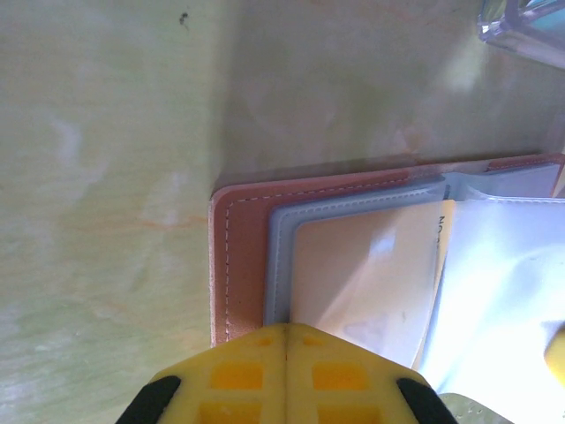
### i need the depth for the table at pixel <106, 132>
About 6.0 cm from the camera.

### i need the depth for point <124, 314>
About 7.4 cm from the camera.

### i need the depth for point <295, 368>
About 6.7 cm from the camera.

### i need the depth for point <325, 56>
About 7.7 cm from the camera.

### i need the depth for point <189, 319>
About 8.4 cm from the camera.

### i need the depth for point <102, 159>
About 6.1 cm from the camera.

